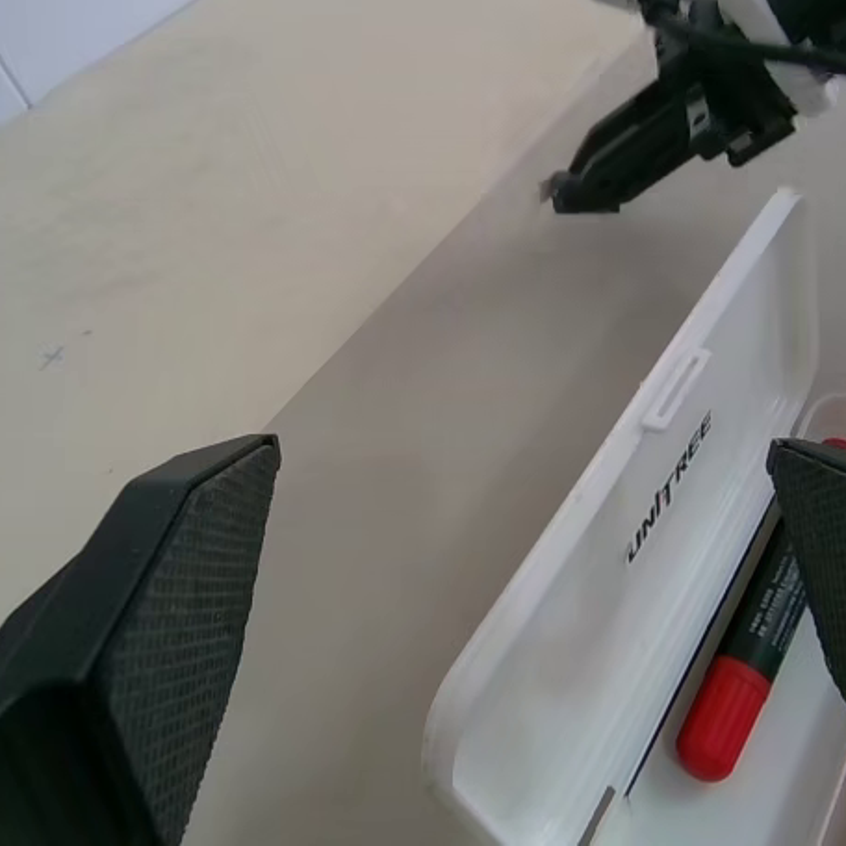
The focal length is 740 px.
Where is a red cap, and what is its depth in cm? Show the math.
Position in the image: (733, 692)
Edge pixels: (694, 777), (746, 664)
Size in the image = √((746 − 694)² + (777 − 664)²) = 124 px
Actual size ≈ 3.5 cm
Depth = focal length × actual size ÷ size in the image = 740 × 3.5 ÷ 124 = 20.9 cm
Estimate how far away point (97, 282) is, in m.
0.404
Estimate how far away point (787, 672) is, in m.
0.216
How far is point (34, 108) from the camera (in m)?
0.508
